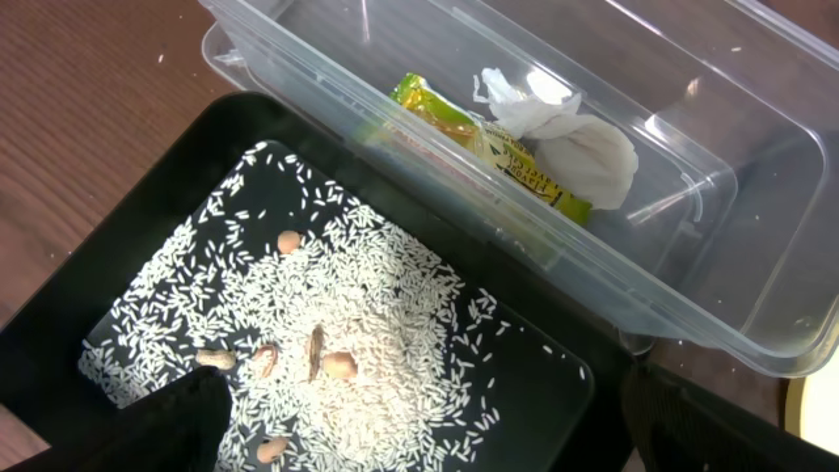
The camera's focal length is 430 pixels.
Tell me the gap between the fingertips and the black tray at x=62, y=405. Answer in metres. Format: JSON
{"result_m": 0.226}
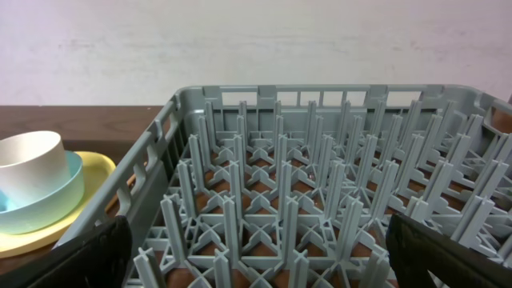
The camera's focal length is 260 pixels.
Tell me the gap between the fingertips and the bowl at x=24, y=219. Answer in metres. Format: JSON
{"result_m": 0.313}
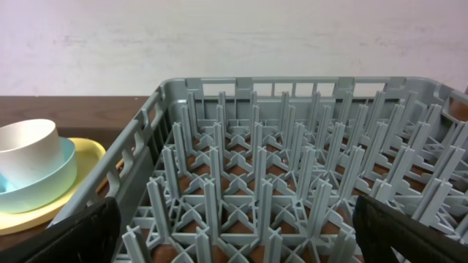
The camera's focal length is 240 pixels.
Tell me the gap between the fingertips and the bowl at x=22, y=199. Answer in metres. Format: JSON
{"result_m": 0.313}
